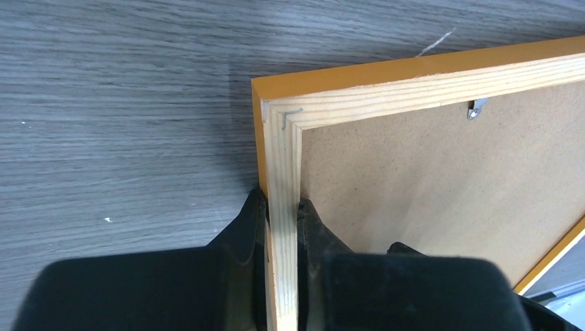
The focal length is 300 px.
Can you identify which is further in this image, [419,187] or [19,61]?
[419,187]

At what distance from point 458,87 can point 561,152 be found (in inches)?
6.13

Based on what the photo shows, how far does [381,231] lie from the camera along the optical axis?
0.197 meters

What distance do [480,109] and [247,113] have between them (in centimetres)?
12.2

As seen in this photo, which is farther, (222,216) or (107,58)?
(222,216)

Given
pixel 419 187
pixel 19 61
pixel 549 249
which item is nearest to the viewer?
pixel 19 61

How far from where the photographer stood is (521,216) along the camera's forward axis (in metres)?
0.260

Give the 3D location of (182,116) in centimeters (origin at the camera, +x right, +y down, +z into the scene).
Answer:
(-4.1, -1.9, 11.2)

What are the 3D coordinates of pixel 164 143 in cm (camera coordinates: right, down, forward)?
(-5.0, -0.9, 11.7)

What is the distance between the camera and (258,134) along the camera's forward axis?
0.118 metres

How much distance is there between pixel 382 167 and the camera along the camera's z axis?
157mm

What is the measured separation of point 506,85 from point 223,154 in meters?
0.128

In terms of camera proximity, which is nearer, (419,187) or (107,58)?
(107,58)

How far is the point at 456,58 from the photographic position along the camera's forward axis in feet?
0.415

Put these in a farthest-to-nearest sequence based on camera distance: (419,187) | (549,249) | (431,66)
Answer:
(549,249) > (419,187) > (431,66)

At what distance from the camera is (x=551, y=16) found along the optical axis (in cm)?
13.8

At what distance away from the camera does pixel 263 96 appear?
10.1cm

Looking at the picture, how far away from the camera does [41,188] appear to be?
11.2cm

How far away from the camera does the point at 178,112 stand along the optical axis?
0.364ft

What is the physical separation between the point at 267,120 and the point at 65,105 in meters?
0.066

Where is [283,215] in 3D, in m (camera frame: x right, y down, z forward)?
(-0.004, 0.022, 0.132)

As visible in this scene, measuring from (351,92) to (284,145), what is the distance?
3.1 centimetres

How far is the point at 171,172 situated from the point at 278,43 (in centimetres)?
6.8
